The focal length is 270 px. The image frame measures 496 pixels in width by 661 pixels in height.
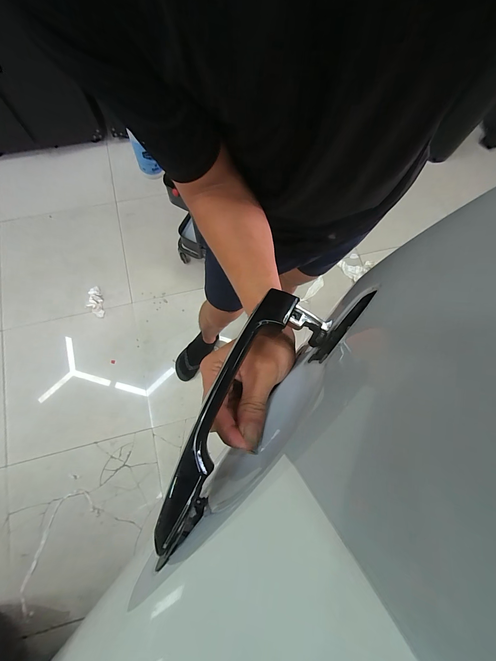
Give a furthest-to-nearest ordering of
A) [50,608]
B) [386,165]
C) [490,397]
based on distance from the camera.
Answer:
[50,608], [386,165], [490,397]

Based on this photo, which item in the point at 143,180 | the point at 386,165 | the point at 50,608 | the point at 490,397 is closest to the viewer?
the point at 490,397

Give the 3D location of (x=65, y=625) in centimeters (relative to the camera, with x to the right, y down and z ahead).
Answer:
(-67.5, 109.1, 101.3)

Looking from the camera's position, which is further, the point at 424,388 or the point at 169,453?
the point at 169,453

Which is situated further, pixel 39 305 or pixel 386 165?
pixel 39 305

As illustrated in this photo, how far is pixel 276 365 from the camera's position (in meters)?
0.240

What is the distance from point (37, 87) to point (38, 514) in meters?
1.846

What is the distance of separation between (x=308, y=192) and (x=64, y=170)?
1800 millimetres

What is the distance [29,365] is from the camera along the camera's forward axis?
128.6 cm

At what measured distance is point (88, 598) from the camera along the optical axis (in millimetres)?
1039

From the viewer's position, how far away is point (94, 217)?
1.486 metres

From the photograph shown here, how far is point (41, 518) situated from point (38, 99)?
1.845m

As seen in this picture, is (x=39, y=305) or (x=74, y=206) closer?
(x=39, y=305)

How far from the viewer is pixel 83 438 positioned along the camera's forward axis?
1.197m

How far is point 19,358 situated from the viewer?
1256mm

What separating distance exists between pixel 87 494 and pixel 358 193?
141.2 centimetres

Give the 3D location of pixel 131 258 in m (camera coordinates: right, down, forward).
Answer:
(-0.606, -0.373, 1.424)

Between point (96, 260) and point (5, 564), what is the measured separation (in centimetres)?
133.0

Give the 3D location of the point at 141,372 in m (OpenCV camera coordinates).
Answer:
(-0.495, 0.195, 1.277)

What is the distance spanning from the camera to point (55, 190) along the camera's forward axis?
152.5cm

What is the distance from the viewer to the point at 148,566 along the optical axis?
0.193m

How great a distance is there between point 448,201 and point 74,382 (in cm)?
232.8

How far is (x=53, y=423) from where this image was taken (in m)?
1.217
